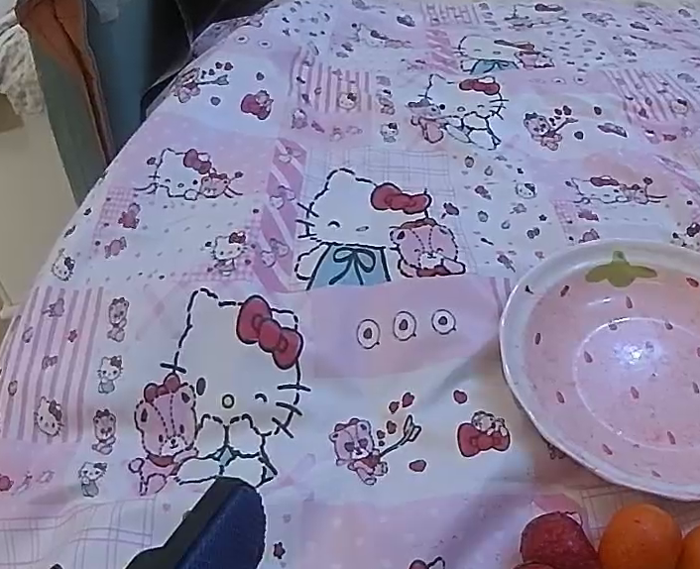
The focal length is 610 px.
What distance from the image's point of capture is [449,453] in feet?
0.981

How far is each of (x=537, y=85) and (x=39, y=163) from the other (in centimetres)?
65.1

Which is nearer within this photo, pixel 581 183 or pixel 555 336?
pixel 555 336

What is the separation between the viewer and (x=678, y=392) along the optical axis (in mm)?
322

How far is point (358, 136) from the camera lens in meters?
0.514

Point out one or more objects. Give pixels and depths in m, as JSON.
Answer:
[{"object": "pink strawberry-patterned plate", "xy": [661, 459], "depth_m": 0.289}]

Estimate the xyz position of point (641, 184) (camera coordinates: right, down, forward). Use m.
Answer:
(0.235, -0.085, 0.454)

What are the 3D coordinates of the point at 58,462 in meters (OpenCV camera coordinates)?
(-0.169, 0.093, 0.304)

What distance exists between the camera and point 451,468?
29.1cm

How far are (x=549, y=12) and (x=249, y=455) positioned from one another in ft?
2.471

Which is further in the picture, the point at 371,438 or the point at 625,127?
the point at 625,127

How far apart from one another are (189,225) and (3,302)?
29.10 inches

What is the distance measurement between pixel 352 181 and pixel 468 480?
0.857 feet

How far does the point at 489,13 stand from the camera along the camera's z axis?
2.667 ft

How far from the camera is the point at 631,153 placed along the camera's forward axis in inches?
19.22

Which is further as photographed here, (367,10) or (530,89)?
(367,10)

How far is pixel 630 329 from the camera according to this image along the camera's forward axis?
36.1 cm

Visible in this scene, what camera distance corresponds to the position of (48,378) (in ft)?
1.092
